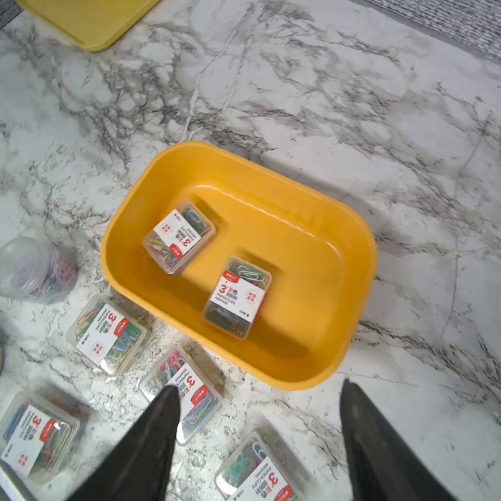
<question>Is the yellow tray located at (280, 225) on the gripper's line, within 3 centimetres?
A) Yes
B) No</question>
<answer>B</answer>
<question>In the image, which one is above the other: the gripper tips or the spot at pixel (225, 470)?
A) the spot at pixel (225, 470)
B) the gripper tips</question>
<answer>B</answer>
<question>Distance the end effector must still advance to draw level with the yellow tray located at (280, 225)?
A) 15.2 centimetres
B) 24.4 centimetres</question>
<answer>B</answer>
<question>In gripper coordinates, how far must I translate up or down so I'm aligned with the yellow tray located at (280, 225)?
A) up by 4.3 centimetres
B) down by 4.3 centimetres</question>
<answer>B</answer>
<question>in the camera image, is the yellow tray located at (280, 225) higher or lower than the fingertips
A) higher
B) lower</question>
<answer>A</answer>
